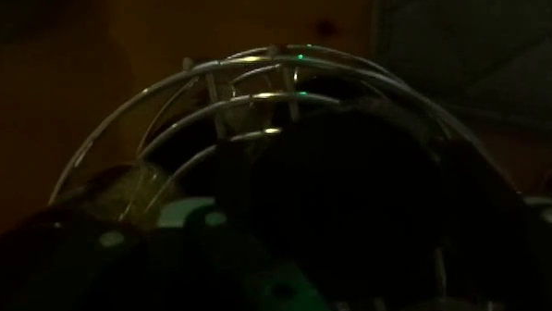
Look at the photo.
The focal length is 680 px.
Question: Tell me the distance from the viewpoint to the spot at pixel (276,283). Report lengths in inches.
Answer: 3.9in

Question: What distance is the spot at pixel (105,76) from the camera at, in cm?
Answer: 39.7cm

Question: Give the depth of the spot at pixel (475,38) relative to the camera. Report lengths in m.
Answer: 0.371m

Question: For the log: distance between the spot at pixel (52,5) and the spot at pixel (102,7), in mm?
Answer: 31mm

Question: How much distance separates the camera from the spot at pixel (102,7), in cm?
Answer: 38.9cm

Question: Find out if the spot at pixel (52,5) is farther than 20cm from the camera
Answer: yes

